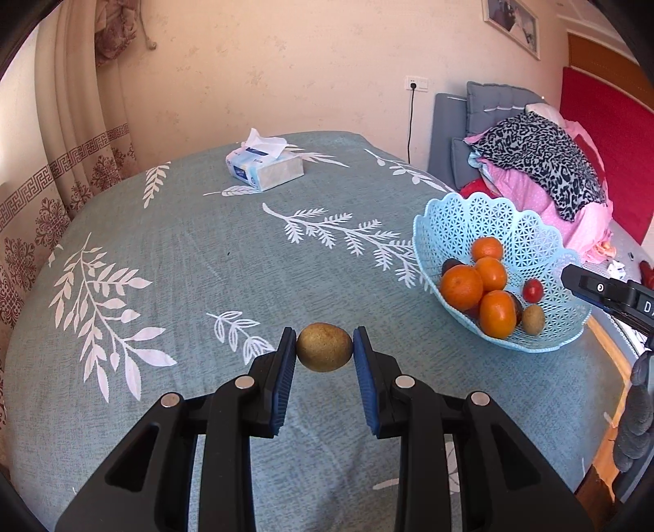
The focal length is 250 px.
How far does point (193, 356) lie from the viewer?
18.8cm

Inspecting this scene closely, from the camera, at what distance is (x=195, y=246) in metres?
0.292

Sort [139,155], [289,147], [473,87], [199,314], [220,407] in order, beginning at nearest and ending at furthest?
[220,407]
[199,314]
[289,147]
[139,155]
[473,87]

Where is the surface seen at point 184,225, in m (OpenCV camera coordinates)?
(-0.204, -0.066, 0.321)

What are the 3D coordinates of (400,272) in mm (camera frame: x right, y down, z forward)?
(80, 2, 256)

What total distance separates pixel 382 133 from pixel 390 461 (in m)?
1.489

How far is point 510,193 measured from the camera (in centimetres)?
103.2

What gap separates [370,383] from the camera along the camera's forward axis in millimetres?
80

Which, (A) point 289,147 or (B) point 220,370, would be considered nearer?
(B) point 220,370

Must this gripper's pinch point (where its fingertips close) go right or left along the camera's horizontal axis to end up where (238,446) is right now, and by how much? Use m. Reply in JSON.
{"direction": "left", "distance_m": 0.022}

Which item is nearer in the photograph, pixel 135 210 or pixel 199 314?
pixel 199 314

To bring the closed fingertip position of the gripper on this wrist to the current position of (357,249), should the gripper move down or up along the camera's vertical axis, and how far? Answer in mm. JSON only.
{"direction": "up", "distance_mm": 58}

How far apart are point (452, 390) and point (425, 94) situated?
1.629 metres

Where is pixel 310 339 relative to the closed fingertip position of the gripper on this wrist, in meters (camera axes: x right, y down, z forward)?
(-0.006, -0.003, -0.017)

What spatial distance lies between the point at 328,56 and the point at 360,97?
0.290 meters

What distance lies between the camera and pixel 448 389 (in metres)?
0.159

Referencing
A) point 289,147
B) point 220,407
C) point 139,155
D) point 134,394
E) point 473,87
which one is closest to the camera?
point 220,407

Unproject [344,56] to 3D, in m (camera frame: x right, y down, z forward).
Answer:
(0.100, -1.057, 0.907)

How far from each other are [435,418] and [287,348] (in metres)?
0.066

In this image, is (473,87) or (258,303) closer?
(258,303)

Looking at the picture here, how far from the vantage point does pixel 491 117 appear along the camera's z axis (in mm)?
1105

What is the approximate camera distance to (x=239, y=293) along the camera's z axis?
9.46 inches

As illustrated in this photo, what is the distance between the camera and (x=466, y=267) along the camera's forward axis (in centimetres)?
18.9

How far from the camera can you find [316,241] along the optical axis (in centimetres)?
29.4

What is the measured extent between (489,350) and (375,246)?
0.171 metres

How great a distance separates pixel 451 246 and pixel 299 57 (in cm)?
115.2

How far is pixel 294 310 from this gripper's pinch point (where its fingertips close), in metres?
0.098
